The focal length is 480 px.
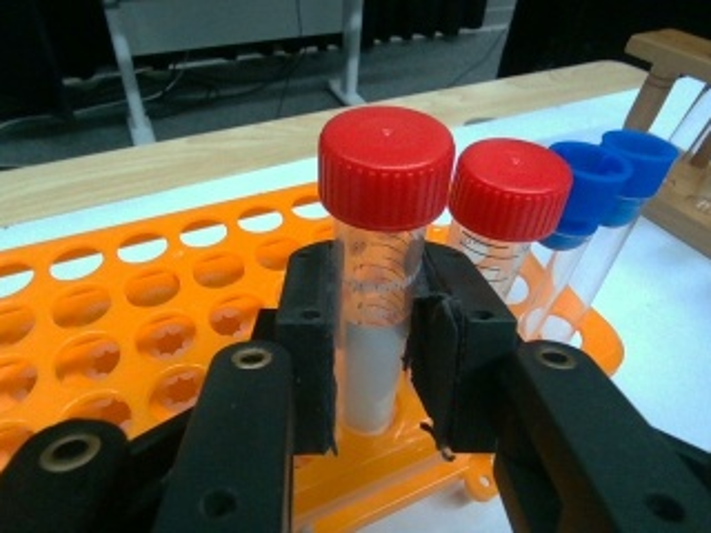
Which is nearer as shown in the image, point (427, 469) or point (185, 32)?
point (427, 469)

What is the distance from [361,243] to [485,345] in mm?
25

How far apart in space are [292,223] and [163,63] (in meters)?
1.988

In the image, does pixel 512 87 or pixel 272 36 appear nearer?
pixel 512 87

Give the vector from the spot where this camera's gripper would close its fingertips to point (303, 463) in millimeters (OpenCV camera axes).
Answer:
(-16, 41, 4)

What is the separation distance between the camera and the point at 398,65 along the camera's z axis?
2.087m

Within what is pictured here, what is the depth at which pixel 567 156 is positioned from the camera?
10.3 centimetres

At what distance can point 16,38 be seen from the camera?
1.224 m

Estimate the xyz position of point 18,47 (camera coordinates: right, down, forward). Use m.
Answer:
(-0.904, -0.588, 1.238)

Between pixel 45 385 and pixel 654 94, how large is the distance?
0.323 m

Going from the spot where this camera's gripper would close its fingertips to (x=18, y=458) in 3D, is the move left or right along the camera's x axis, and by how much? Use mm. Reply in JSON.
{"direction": "left", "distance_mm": 43}

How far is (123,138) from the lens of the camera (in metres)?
1.523

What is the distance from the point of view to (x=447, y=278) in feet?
0.281

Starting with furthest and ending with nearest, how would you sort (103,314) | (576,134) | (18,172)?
(576,134), (18,172), (103,314)

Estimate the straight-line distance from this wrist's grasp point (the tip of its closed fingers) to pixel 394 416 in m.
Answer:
0.035

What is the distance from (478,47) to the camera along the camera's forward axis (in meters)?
2.314

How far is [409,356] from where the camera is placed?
3.75 inches

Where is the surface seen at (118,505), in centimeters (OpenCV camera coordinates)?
(-2.8, 2.8, 5.5)

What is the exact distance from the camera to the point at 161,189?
0.312m

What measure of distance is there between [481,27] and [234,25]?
150.5cm

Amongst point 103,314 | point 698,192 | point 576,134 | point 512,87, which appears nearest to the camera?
point 103,314

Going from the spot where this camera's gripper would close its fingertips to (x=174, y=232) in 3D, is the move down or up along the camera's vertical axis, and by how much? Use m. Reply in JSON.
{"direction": "up", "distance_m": 0.021}

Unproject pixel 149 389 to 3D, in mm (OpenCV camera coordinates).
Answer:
(-57, 34, 130)

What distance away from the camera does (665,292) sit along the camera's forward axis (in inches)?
9.71

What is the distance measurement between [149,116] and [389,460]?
175.8cm

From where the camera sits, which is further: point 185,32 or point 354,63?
point 354,63

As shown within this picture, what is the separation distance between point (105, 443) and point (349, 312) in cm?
4.3
